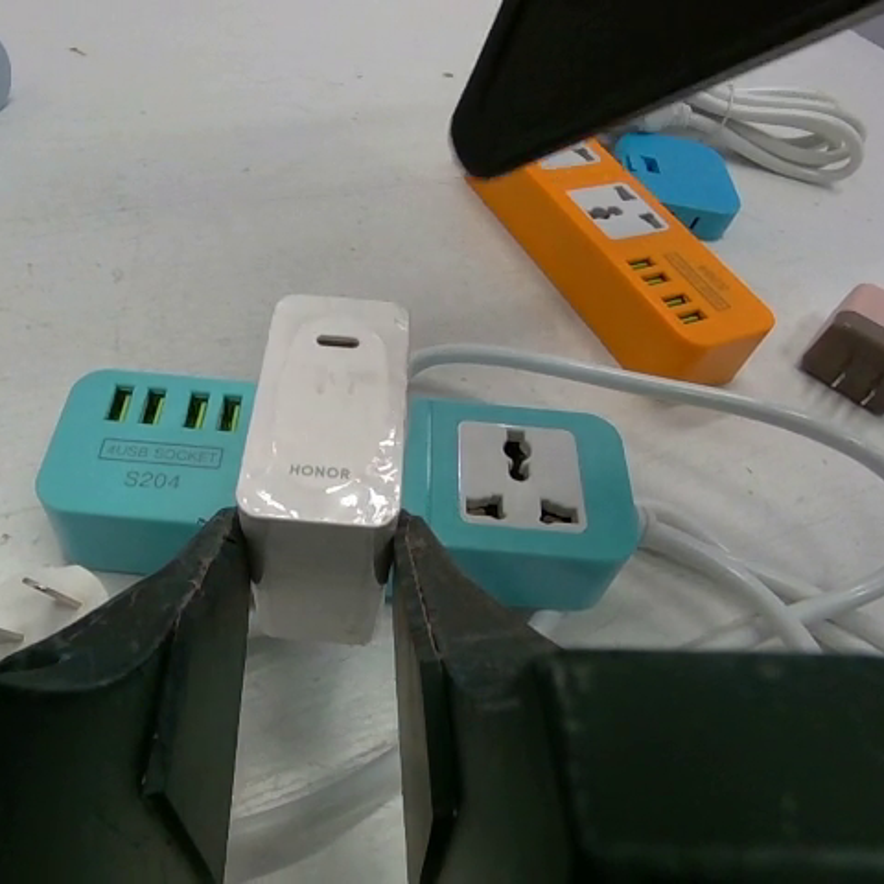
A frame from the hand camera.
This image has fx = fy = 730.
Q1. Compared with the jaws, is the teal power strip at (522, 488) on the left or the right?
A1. For the teal power strip at (522, 488), it's right.

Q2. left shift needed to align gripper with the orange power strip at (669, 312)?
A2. No.

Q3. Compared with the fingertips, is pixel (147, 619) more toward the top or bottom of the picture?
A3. Pixel (147, 619) is closer to the bottom edge than the fingertips.

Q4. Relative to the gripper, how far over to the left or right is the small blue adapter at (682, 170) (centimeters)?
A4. Roughly 17.0 cm to the right.

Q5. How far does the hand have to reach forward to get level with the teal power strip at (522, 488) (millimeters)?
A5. Approx. 33 mm.

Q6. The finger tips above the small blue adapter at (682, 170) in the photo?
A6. No.

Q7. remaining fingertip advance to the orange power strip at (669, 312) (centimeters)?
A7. Still 12.9 cm.

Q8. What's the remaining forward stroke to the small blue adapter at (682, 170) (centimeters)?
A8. 25.7 cm from the fingertips.

